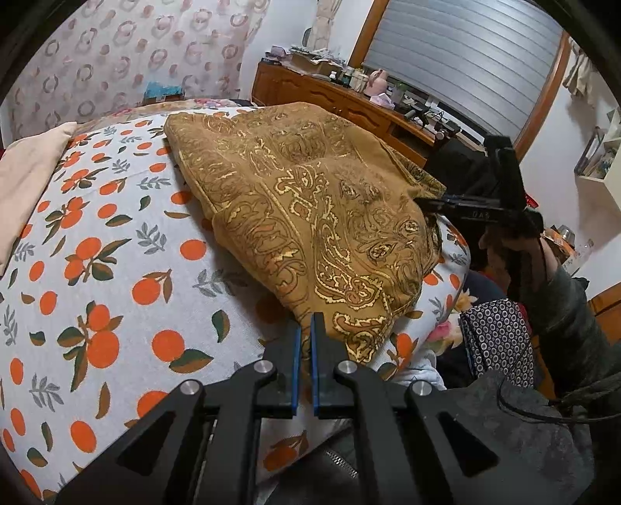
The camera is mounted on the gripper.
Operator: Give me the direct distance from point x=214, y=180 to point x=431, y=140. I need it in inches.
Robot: around 49.5 in
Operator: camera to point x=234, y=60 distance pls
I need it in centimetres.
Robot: around 149.5 cm
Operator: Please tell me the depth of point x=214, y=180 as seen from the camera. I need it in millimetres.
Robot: around 169 mm
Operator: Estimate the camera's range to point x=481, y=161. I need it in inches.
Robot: around 22.7 in
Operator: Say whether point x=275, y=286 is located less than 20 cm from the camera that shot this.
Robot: yes
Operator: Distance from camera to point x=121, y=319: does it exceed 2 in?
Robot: yes
